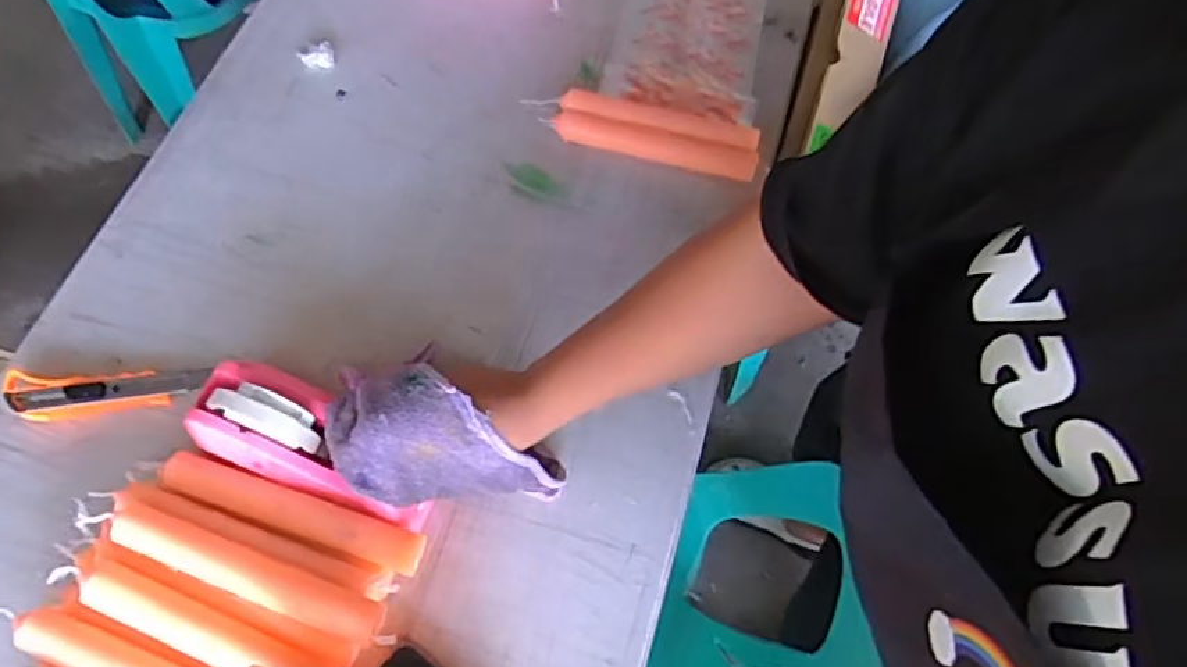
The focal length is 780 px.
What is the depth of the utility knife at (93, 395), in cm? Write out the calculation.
Edge pixels: (2, 386), (202, 386)
Real size across the view ≈ 16.7 cm
Size in the image = 202 - 2 = 200 px
Distance = focal length * real size / size in the image = 780 * 16.7 / 200 = 65.1 cm
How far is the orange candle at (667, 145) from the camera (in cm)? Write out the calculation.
Edge pixels: (552, 123), (756, 170)
Real size across the view ≈ 20.7 cm
Size in the image = sqrt((756 - 552)^2 + (170 - 123)^2) = 209 px
Distance = focal length * real size / size in the image = 780 * 20.7 / 209 = 77.3 cm
